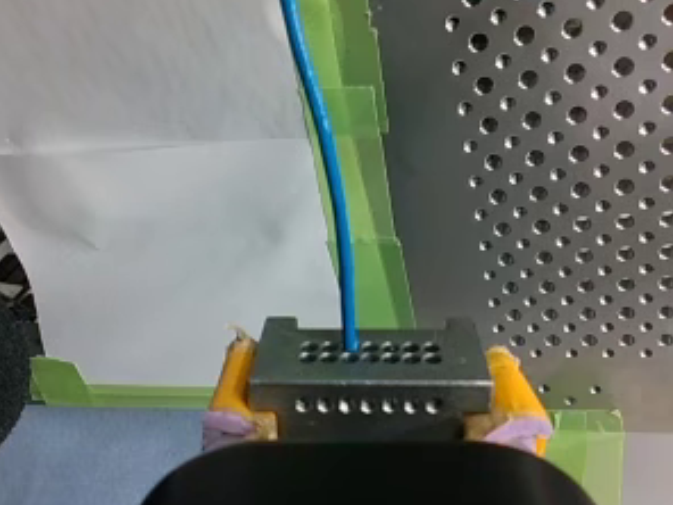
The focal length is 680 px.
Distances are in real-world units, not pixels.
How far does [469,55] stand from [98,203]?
26.0 cm

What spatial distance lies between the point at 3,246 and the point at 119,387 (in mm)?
138

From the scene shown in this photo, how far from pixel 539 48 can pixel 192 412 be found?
426 mm

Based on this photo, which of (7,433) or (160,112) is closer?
(160,112)

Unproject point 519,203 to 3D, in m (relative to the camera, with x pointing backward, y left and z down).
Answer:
(-0.347, -0.094, -0.025)

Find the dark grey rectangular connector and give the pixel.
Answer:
(364, 369)

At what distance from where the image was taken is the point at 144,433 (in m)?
0.612

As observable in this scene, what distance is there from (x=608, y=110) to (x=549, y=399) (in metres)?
0.194

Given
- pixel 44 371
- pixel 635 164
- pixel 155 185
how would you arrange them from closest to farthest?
pixel 635 164
pixel 155 185
pixel 44 371

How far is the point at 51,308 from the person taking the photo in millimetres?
524

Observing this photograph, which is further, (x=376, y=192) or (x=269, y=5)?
(x=376, y=192)

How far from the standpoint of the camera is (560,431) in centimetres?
43.5

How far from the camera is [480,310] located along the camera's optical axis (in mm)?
395

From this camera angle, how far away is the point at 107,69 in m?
0.382

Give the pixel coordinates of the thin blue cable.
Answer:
(333, 169)

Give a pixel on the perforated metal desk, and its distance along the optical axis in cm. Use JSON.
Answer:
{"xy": [649, 180], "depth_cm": 32.1}

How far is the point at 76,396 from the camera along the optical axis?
1.863 feet

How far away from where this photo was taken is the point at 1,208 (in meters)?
0.491

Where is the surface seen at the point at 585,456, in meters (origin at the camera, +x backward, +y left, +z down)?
(-0.428, -0.158, 0.129)

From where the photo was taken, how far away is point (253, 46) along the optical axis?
33.8 cm
